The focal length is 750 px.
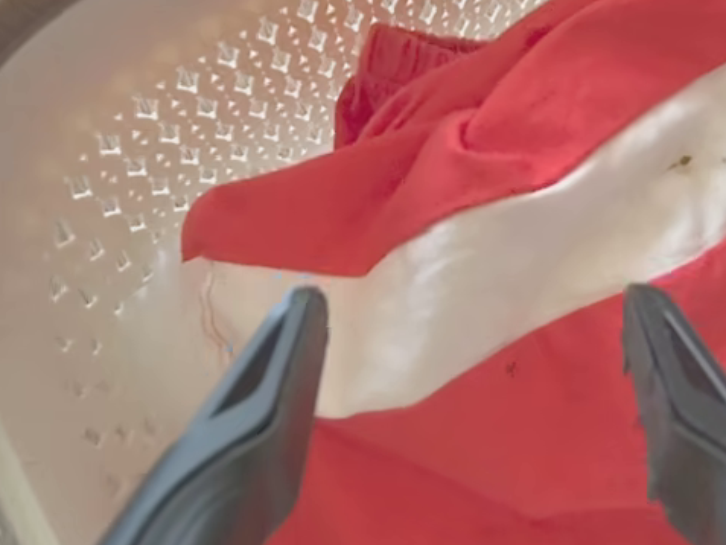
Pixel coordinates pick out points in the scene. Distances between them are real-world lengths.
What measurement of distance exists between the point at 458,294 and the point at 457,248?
1.1cm

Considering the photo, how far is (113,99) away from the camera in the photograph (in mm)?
185

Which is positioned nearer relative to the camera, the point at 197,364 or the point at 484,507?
the point at 484,507

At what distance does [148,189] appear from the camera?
20.7cm

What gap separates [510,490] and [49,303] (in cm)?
11.8

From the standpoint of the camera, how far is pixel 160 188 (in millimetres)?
210

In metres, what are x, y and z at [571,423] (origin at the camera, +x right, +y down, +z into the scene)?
(0.049, 0.036, 0.175)

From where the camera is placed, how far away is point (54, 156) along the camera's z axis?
18.4 cm

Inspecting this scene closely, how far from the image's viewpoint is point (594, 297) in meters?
0.170

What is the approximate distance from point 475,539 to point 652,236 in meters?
0.089

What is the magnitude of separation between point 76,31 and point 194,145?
1.88 inches

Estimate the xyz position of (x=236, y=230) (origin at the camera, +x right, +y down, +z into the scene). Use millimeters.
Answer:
(-33, -12, 208)

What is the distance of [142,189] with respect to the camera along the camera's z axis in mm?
206

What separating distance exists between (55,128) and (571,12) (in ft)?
0.402

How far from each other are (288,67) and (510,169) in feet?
0.248

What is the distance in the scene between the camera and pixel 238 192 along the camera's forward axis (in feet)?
0.672

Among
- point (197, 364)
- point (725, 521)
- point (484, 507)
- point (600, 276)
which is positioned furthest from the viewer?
point (197, 364)

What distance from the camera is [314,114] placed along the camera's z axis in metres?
0.222

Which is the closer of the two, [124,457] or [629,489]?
[629,489]

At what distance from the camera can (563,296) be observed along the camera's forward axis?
17.0 centimetres

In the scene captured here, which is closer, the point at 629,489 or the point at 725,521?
the point at 725,521

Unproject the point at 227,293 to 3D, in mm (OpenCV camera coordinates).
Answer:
(-37, 5, 216)

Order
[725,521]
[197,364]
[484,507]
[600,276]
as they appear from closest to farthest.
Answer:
[725,521] < [600,276] < [484,507] < [197,364]
